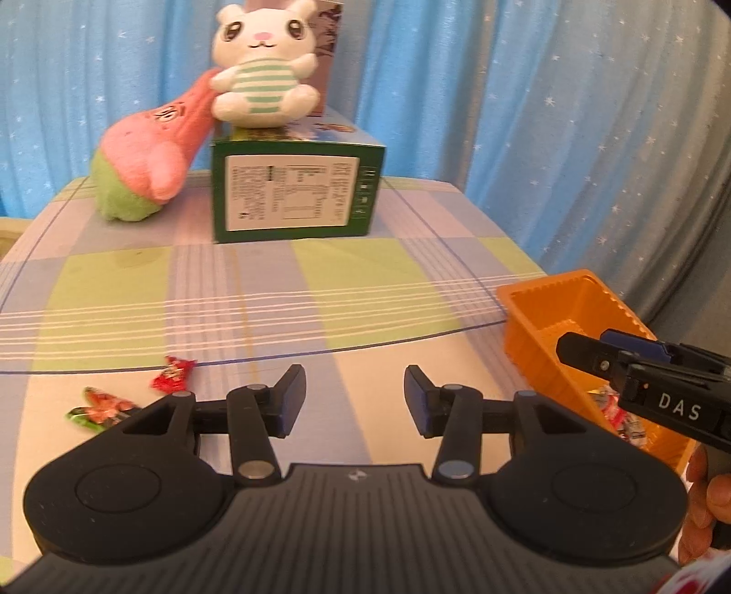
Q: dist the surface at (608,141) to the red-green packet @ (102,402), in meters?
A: 1.116 meters
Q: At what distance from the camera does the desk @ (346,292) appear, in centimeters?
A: 36.9 centimeters
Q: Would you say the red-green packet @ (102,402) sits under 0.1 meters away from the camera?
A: no
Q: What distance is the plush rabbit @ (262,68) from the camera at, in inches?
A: 12.3 inches
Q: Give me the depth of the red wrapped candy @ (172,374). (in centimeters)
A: 23.4 centimeters
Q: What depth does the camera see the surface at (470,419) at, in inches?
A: 3.2 inches
